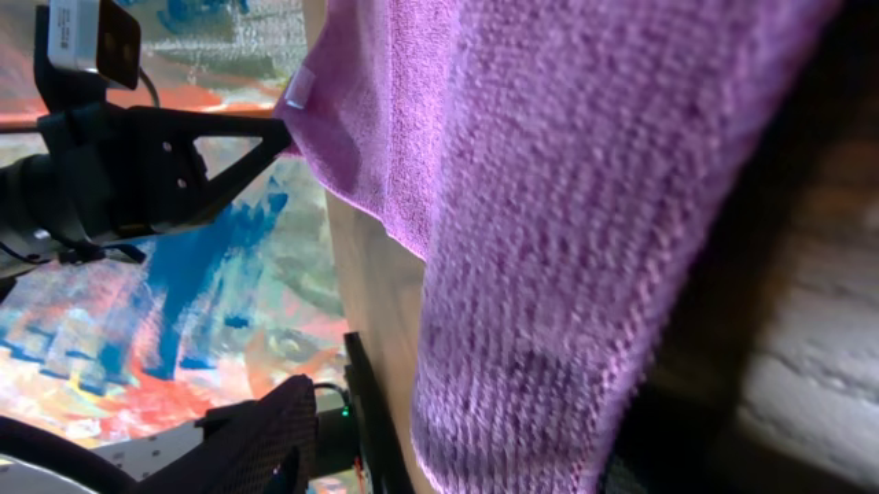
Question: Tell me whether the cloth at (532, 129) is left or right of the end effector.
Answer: Right, as far as I can tell.

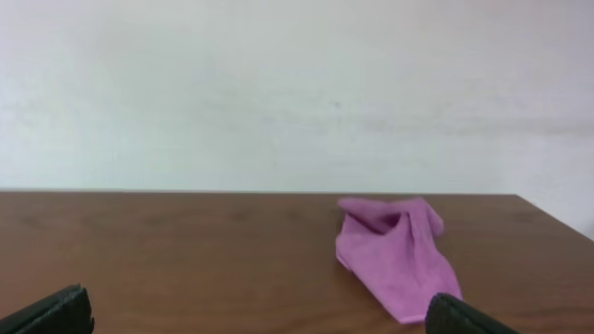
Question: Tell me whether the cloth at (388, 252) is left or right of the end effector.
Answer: Right, as far as I can tell.

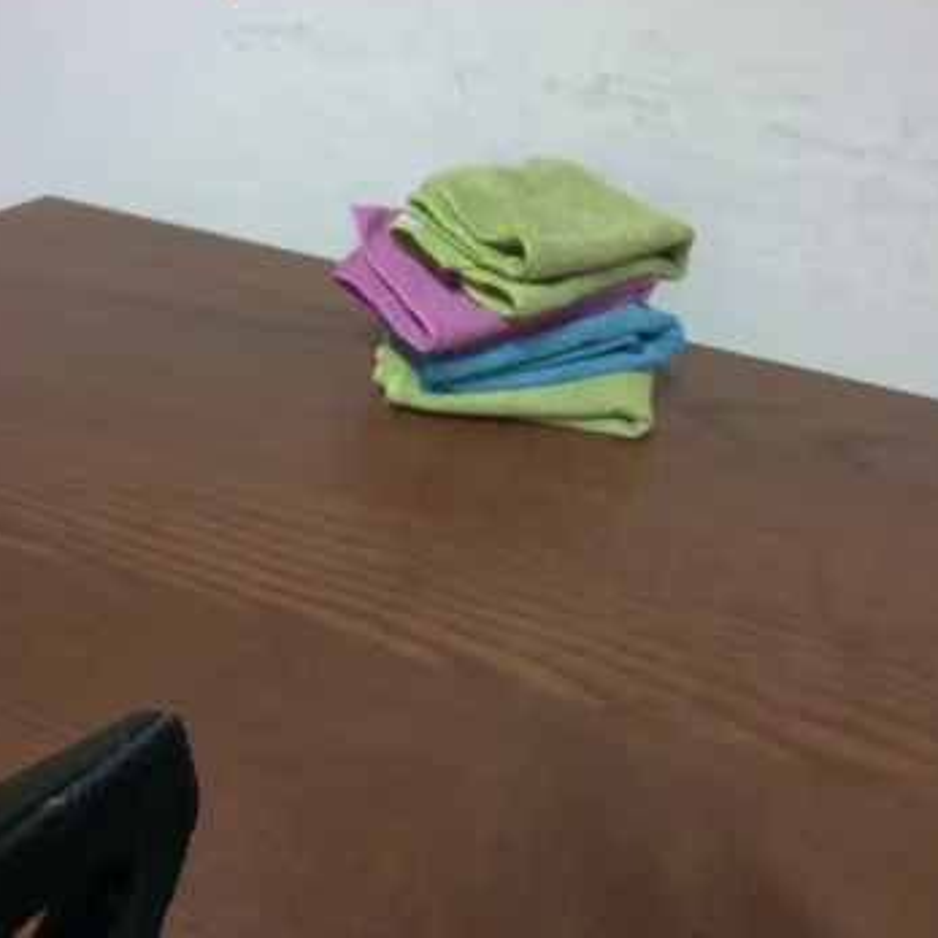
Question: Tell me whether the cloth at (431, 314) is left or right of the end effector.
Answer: Left, as far as I can tell.

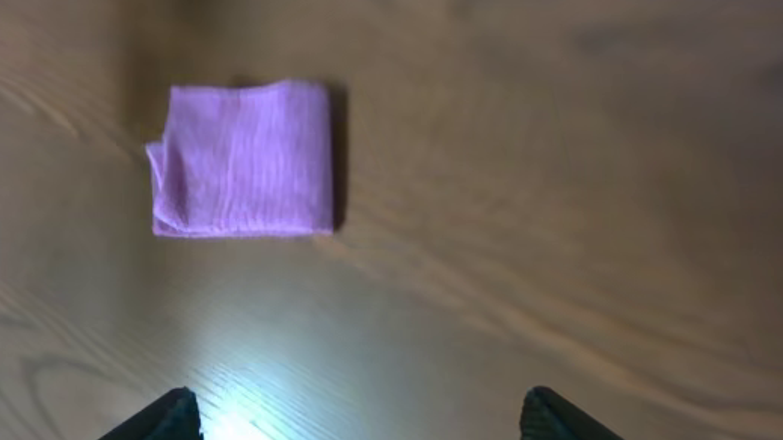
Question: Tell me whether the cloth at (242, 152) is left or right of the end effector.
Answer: Left, as far as I can tell.

